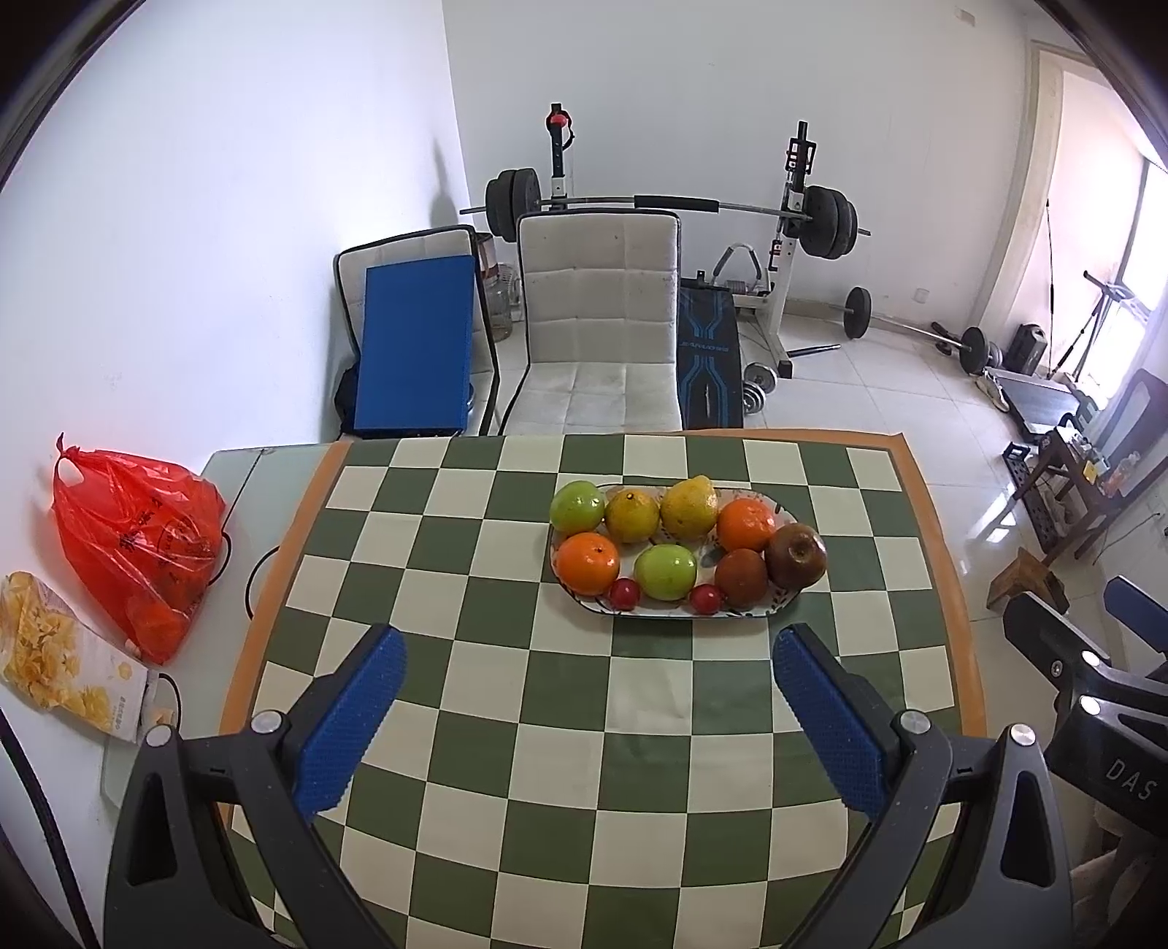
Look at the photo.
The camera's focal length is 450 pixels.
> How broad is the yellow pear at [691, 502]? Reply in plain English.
roughly 60 millimeters
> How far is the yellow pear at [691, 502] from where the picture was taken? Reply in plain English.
Somewhere near 433 millimeters.
